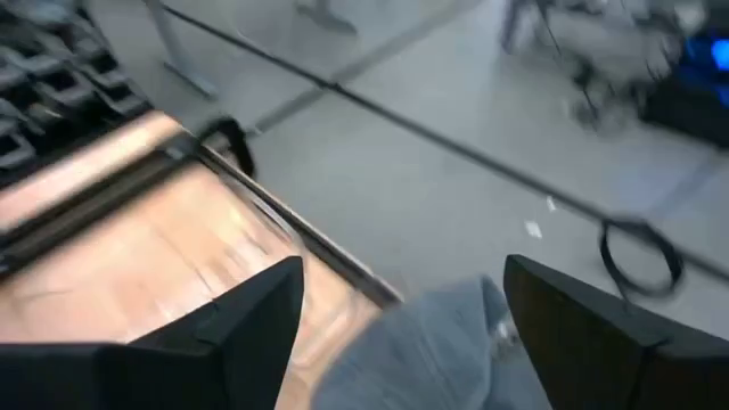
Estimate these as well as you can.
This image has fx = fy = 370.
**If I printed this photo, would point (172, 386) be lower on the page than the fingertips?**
yes

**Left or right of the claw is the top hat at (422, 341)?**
right

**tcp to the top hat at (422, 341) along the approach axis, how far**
around 10.0 cm

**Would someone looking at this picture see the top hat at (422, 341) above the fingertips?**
no

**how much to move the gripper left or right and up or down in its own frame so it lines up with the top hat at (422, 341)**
right: 2.6 cm, then down: 11.3 cm

